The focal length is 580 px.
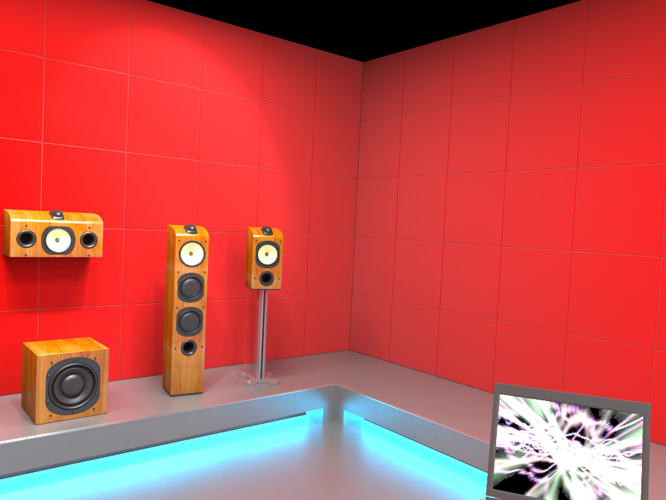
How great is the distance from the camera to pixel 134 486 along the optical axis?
9.41ft

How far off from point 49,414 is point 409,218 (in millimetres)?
2802

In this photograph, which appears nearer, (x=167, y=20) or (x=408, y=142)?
(x=167, y=20)

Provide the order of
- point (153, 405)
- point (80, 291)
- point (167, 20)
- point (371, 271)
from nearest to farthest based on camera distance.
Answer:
1. point (153, 405)
2. point (80, 291)
3. point (167, 20)
4. point (371, 271)

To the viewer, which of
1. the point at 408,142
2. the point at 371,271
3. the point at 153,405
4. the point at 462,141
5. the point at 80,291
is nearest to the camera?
the point at 153,405

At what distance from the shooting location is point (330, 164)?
481 cm

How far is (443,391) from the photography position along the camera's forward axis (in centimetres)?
390

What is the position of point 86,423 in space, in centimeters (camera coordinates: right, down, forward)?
(-128, 90, 300)

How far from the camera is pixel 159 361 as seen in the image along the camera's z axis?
157 inches

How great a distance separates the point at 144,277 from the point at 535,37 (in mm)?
2992

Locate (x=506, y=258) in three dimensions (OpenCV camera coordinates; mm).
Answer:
(1153, 58, 3838)

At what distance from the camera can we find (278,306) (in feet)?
15.0

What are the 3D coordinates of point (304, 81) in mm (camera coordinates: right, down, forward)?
(-225, -1340, 4596)

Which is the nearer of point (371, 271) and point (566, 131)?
point (566, 131)

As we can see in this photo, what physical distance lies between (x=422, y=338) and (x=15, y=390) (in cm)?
276

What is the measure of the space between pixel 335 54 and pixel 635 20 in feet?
7.60

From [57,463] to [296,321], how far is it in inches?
85.7

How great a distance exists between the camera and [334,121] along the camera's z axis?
481cm

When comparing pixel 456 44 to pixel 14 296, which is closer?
pixel 14 296

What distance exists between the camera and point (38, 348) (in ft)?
10.1

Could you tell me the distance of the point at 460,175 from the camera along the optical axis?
414 centimetres

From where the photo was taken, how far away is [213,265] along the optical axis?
4.19 metres

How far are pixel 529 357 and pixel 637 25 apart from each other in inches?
80.4
